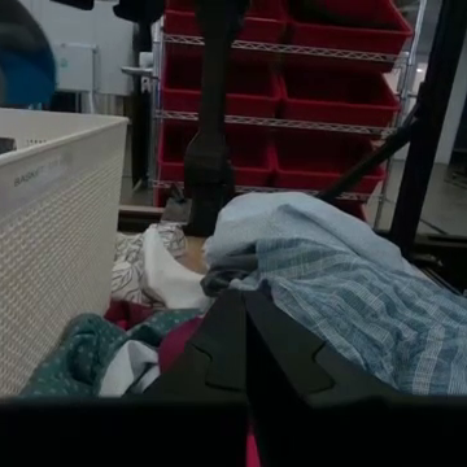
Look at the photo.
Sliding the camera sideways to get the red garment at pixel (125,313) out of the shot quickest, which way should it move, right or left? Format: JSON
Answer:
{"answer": "right"}
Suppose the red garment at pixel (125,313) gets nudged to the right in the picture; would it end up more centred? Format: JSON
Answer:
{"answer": "yes"}
